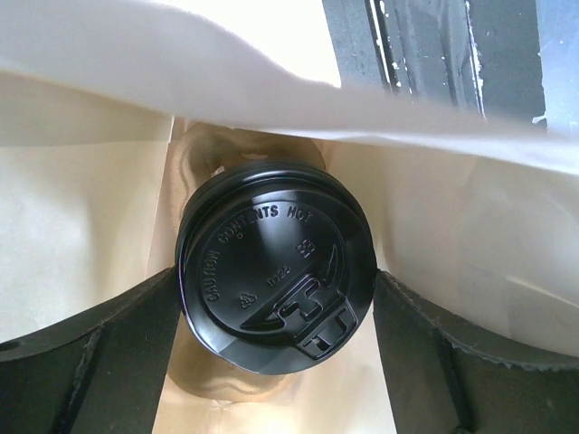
> In the real world, how wide is the lid at (276, 259)? (in m)
That'd be about 0.077m.
